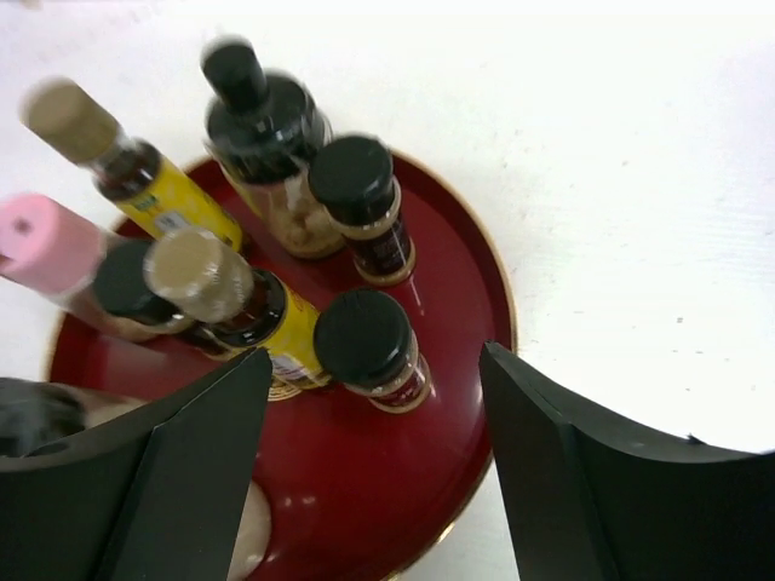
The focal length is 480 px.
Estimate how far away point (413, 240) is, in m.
0.32
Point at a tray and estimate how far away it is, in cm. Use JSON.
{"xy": [367, 484], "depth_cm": 27.1}
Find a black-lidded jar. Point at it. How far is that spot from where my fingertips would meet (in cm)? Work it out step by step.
Where the fingertips would meet: at (373, 356), depth: about 14.9 cm
Black-lidded jar: at (268, 127), depth: about 23.0 cm
Ahead = object depth - fingertip depth = 23.0 - 14.9 = 8.1 cm
Right of the fingertips: about -5.4 cm
Down from the fingertips: about -10.0 cm
Distance = sqrt(ahead^2 + right^2 + down^2) = sqrt(8.1^2 + (-5.4)^2 + (-10.0)^2) = 14.0 cm
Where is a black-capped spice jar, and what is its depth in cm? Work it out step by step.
Location: (354, 182)
Edges: (332, 220), (401, 201)
Apparent span = sqrt((401 - 332)^2 + (220 - 201)^2) = 72 px
Real span: about 3.6 cm
Depth = focal length * real span / apparent span = 480 * 3.6 / 72 = 24.0 cm
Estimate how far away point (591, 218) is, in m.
0.31
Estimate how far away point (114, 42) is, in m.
0.46
